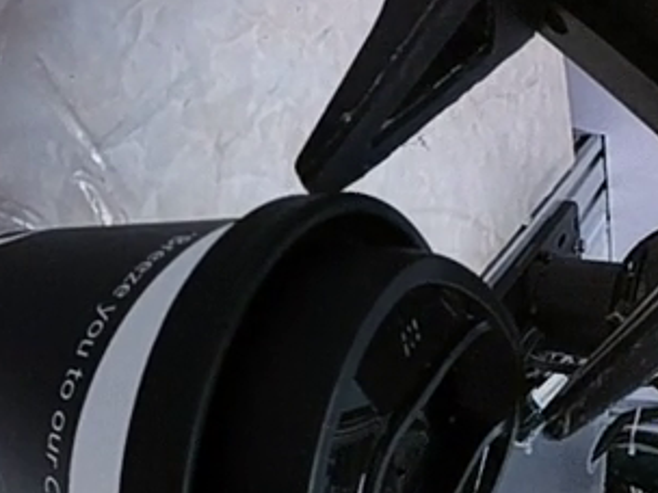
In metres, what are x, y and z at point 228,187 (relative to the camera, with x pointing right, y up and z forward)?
(-0.034, 0.020, 0.258)

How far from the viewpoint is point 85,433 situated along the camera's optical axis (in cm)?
10.0

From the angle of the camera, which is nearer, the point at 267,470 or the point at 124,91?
the point at 267,470

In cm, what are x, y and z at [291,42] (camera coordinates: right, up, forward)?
(-1.3, 7.7, 28.1)

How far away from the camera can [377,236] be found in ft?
0.412

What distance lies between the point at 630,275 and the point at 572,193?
0.148 m

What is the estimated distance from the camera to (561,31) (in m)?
0.175

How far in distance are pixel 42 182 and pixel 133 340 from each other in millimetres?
112

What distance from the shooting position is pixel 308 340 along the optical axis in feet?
0.318

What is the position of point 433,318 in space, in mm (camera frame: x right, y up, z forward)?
(16, -11, 119)

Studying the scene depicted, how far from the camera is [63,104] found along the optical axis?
0.200 meters

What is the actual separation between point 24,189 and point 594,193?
534mm

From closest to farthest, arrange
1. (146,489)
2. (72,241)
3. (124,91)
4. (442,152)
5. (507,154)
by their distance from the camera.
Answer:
1. (146,489)
2. (72,241)
3. (124,91)
4. (442,152)
5. (507,154)

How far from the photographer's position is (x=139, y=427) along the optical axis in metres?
0.093

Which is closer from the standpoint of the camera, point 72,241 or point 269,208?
point 269,208

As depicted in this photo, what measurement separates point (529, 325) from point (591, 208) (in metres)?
0.205

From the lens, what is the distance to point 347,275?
4.15 inches

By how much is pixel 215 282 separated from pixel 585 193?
558 mm

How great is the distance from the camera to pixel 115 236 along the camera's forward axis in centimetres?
13.8

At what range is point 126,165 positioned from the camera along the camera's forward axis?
22.1cm

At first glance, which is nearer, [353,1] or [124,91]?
[124,91]

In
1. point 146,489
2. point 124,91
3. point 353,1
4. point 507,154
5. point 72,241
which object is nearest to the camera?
point 146,489

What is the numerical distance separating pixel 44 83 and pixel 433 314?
5.18 inches
